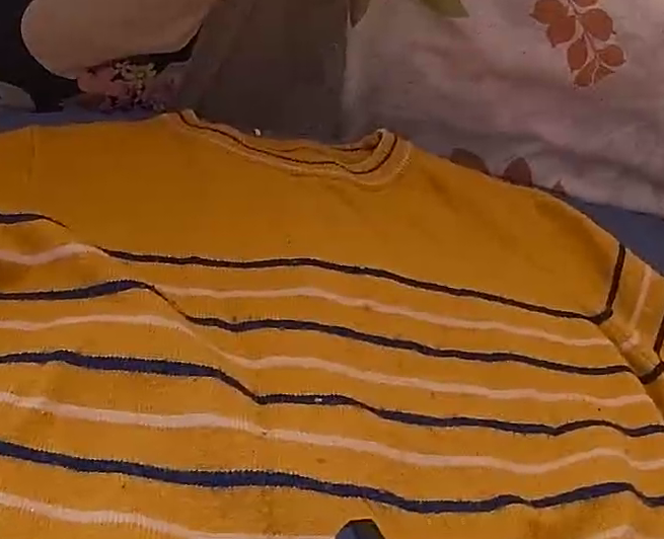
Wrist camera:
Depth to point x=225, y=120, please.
About 19.1 in.
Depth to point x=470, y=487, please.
About 8.5 in.
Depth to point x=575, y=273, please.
About 14.7 in.
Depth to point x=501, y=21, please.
About 15.5 in.
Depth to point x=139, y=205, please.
About 11.8 in.
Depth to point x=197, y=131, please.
About 14.3 in.
